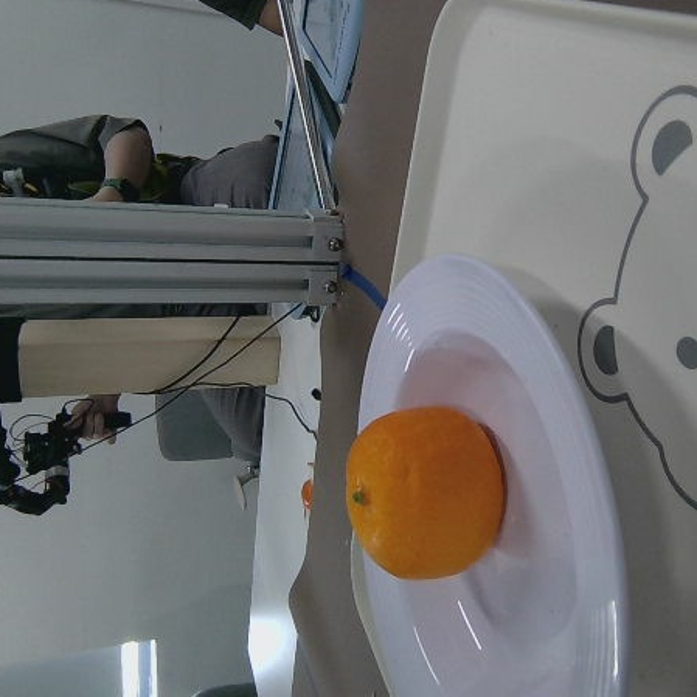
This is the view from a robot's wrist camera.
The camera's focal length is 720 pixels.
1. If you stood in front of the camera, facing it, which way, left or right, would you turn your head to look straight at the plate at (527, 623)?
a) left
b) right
a
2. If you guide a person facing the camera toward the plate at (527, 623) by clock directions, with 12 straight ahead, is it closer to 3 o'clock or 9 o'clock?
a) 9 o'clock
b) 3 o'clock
a
